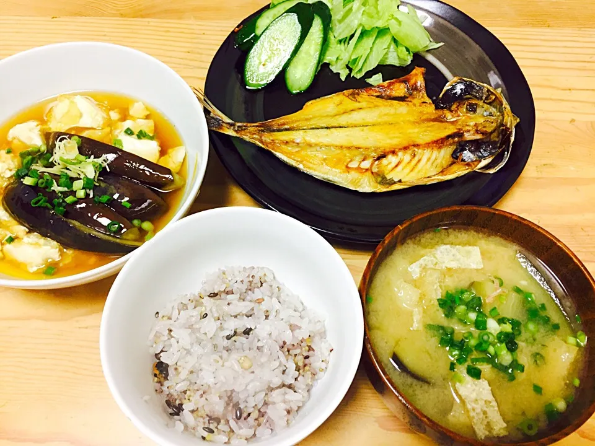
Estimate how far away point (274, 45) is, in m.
0.41
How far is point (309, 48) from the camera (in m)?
0.41
